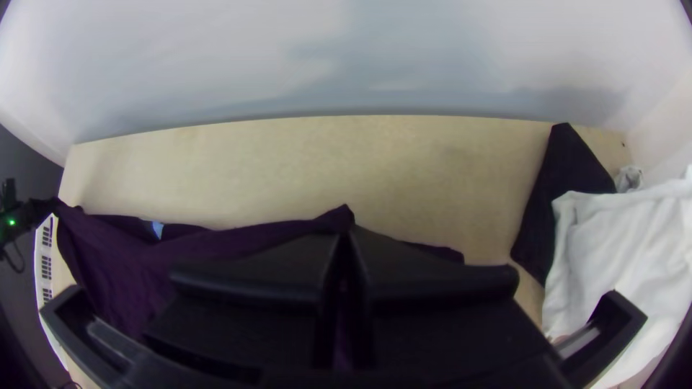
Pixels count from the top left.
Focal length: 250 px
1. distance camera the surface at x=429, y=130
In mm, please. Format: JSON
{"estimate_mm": 220}
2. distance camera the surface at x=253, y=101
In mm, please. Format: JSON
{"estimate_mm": 297}
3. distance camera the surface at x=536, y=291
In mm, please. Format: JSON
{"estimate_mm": 148}
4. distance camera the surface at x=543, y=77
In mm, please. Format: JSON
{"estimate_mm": 229}
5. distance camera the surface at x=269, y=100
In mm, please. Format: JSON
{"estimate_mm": 297}
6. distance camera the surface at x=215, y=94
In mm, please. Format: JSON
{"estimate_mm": 278}
